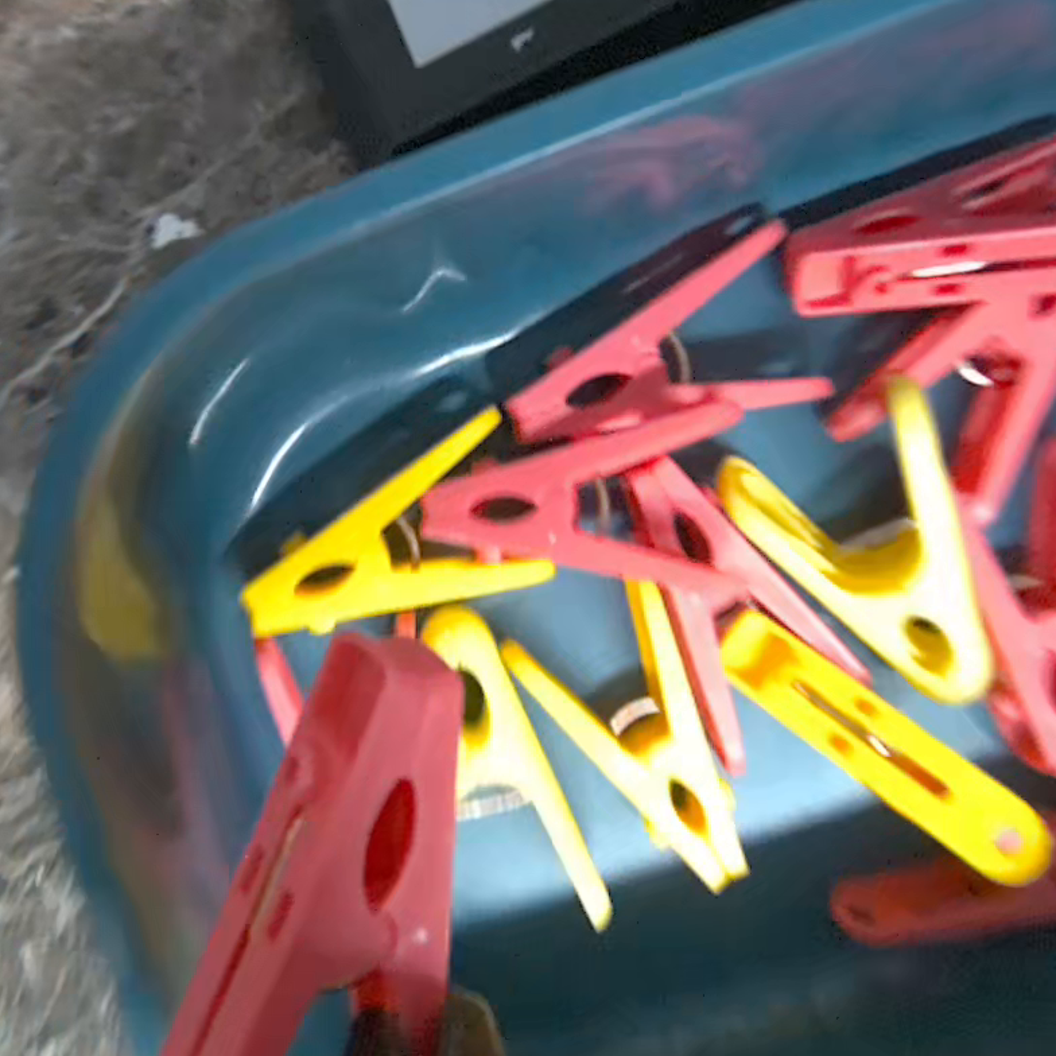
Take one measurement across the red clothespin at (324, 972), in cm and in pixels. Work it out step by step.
Actual size ≈ 2.2 cm
Endpoints: (216, 927), (438, 1020)
Apparent size = √((438 − 216)² + (1020 − 927)²) = 241 px
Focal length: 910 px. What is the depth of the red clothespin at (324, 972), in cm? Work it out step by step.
Distance = focal length × actual size / apparent size = 910 × 2.2 / 241 = 8.3 cm
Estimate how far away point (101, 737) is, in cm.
11.8
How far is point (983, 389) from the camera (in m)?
0.17
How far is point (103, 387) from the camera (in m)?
0.11
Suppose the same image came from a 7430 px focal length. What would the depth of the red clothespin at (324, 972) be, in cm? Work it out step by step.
Distance = focal length × actual size / apparent size = 7430 × 2.2 / 241 = 67.8 cm
